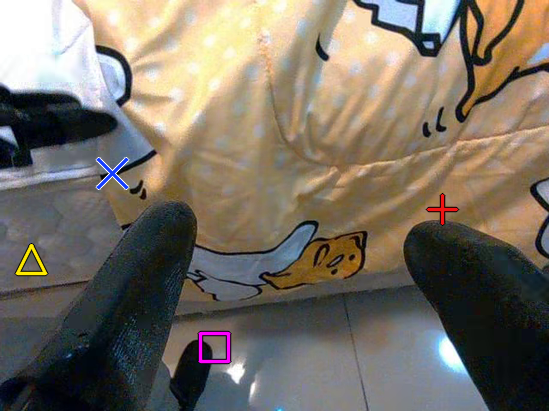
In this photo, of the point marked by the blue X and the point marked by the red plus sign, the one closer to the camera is the point marked by the blue X.
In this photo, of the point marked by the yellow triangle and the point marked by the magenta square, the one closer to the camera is the point marked by the yellow triangle.
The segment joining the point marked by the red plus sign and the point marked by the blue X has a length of 33.5 centimetres.
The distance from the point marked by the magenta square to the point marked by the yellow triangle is 40.6 centimetres.
